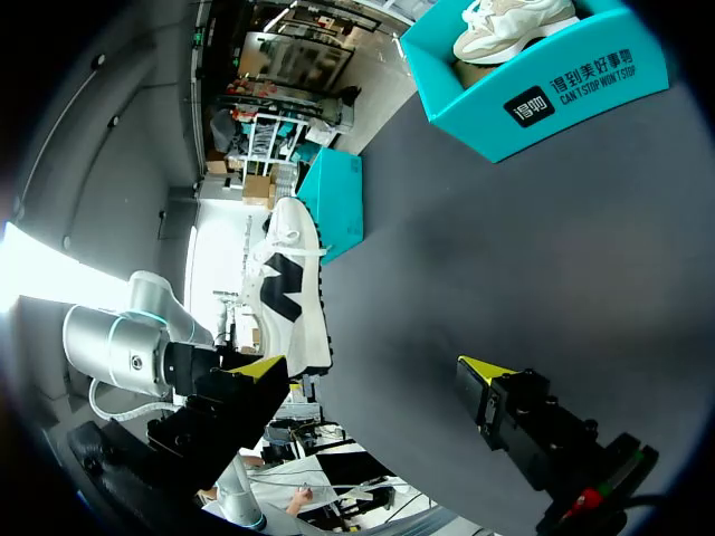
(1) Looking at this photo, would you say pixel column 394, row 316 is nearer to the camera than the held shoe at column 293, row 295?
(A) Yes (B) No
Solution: (B) No
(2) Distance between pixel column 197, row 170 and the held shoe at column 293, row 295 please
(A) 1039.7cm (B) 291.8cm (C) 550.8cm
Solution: (C) 550.8cm
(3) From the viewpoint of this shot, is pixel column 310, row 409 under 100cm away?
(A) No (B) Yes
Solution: (A) No
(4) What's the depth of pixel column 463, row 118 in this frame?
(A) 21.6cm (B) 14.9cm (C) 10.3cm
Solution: (A) 21.6cm
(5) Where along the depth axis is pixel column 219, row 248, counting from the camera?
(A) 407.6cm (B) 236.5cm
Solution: (A) 407.6cm
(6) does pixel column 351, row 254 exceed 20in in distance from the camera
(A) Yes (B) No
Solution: (A) Yes
